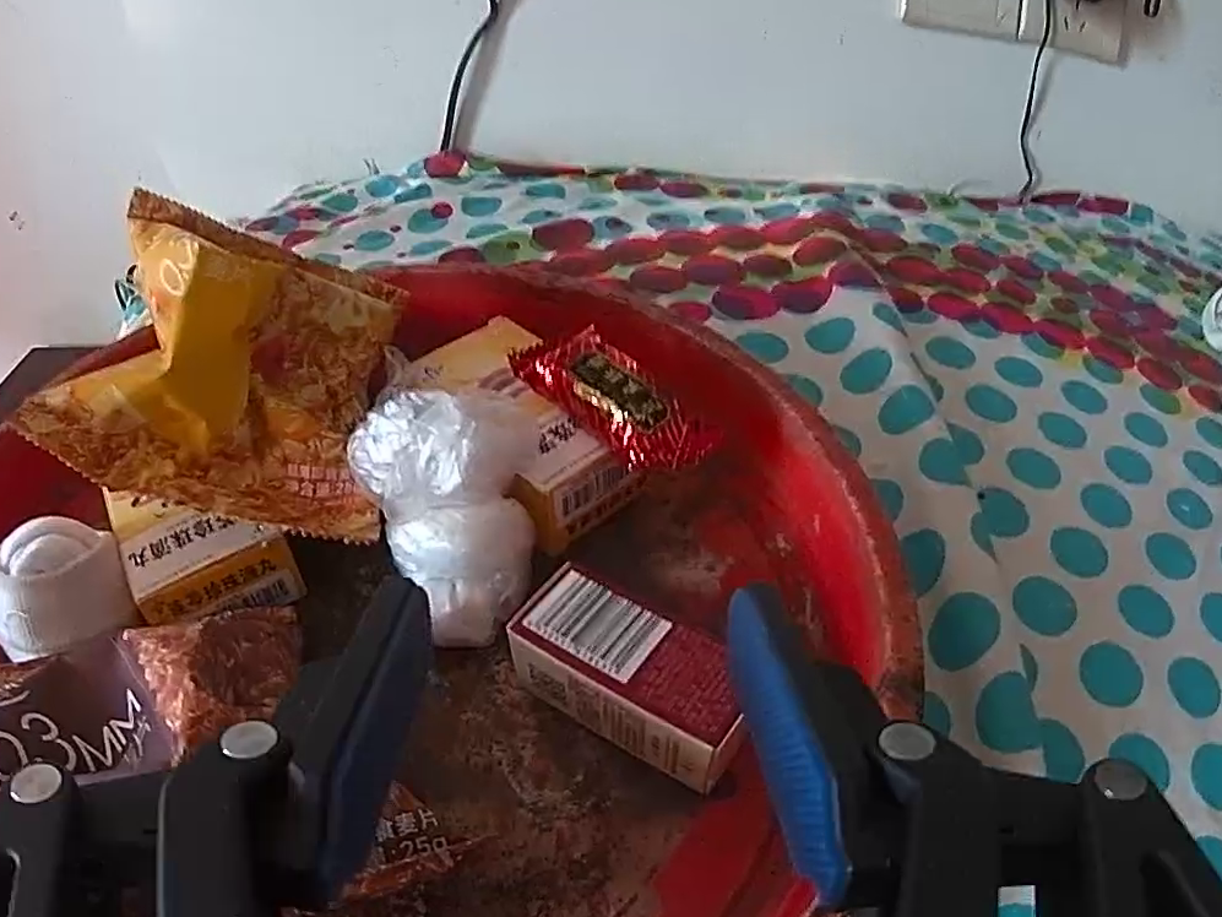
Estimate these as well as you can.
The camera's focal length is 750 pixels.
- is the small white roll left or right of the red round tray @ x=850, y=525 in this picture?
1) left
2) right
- 1
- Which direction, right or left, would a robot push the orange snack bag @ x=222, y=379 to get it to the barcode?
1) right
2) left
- 1
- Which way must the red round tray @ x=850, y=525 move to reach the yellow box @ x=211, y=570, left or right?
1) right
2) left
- 2
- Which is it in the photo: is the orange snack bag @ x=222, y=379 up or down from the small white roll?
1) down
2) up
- 2
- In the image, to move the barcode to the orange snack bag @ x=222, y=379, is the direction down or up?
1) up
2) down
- 1
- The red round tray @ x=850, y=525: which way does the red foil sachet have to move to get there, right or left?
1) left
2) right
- 2
